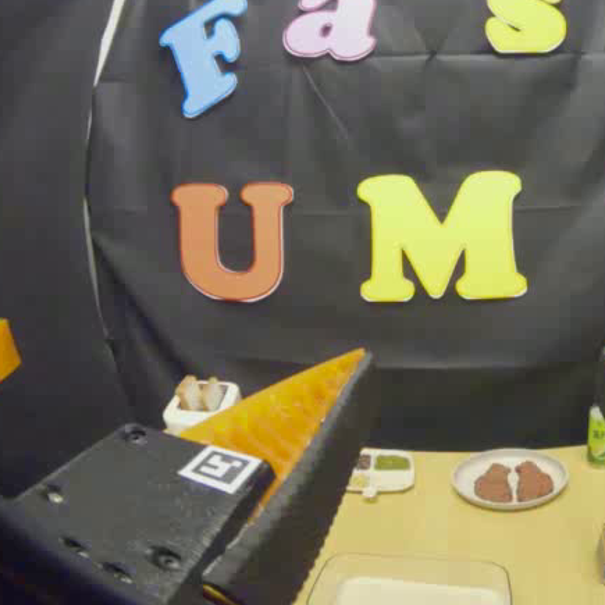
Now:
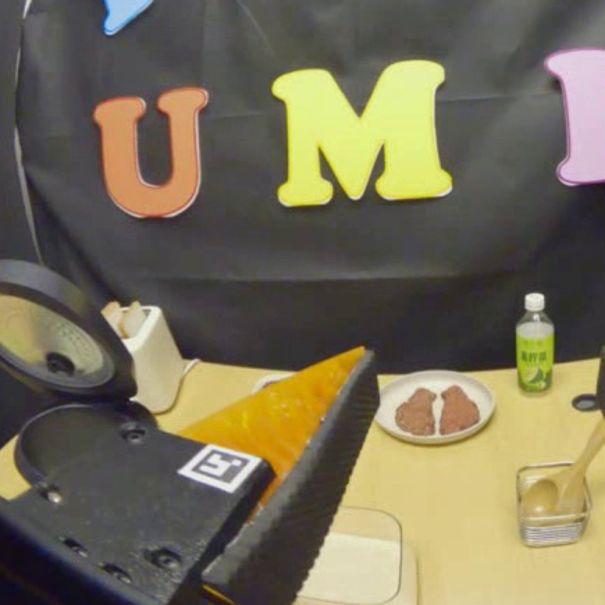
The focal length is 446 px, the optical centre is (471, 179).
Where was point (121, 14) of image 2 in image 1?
[201, 98]
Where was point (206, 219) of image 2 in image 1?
[287, 307]
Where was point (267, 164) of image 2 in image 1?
[351, 262]
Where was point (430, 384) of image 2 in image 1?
[504, 460]
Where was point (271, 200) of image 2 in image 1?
[354, 295]
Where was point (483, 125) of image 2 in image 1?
[556, 232]
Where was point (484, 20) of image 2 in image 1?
[557, 131]
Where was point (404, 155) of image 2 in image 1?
[483, 259]
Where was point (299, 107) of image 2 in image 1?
[384, 211]
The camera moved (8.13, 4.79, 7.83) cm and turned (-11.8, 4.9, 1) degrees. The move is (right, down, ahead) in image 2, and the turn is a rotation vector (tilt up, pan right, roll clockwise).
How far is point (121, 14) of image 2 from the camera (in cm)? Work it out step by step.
Match in image 1: (201, 98)
Lens distortion: too large to triangulate
Estimated depth: about 70.1 cm
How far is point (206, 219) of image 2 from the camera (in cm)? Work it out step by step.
Match in image 1: (287, 307)
Lens distortion: too large to triangulate
Estimated depth: about 82.1 cm
